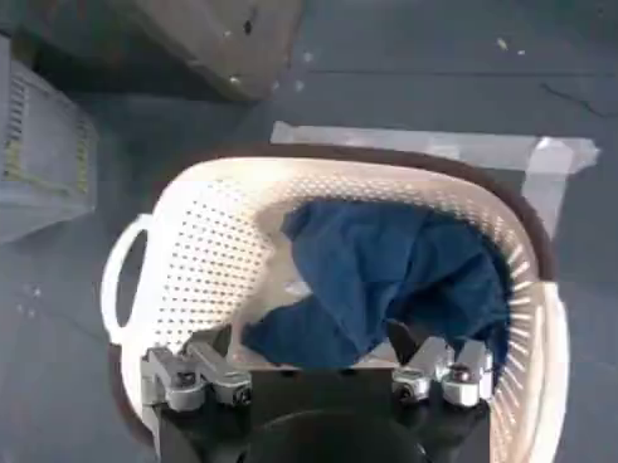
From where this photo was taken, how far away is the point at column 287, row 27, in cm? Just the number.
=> 60.7
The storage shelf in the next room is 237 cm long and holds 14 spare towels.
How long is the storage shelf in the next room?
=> 237 cm
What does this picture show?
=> A two-jawed gripper reaches over a cream-white plastic basket with dark blue fabric inside, set on a dark grey floor marked with pale tape.
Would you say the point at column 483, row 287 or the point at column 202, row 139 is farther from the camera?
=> point at column 202, row 139
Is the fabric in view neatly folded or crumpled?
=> It is crumpled.
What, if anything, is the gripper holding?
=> The gripper does not appear to be holding anything.
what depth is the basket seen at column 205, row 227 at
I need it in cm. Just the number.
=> 46.1
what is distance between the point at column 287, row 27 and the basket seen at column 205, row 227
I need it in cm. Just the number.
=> 33.8
